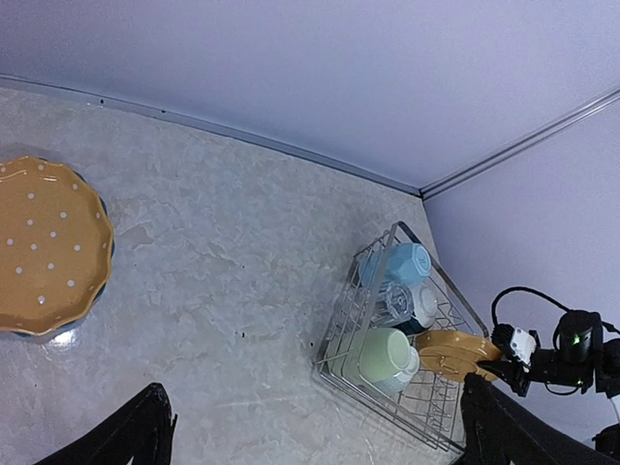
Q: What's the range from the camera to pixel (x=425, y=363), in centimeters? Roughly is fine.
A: about 57 cm
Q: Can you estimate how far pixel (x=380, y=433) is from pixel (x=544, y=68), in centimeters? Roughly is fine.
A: about 77 cm
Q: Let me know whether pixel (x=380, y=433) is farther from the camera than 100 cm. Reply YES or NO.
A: NO
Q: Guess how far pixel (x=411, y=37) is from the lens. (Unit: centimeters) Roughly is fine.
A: about 44 cm
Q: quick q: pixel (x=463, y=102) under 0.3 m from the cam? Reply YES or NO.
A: NO
